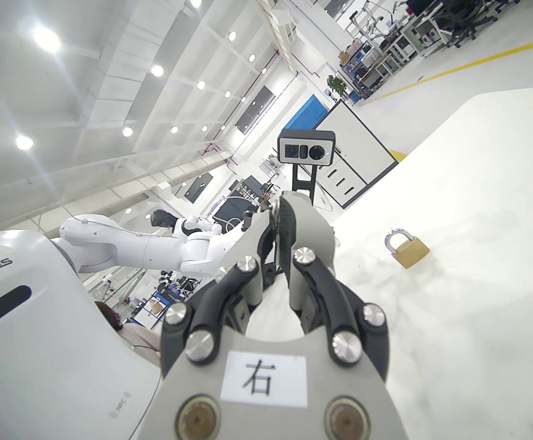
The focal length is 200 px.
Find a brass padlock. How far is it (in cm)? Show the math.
Location: (409, 252)
Edge pixels: (394, 257), (414, 236)
Size in pixels = sqrt((414 - 394)^2 + (257 - 236)^2) = 29 px
True size ≈ 4.2 cm
Distance from the camera = focal length * true size / size in pixels = 200 * 4.2 / 29 = 29.0 cm
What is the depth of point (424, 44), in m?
3.877
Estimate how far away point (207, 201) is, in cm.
601.0
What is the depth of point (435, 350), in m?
0.196
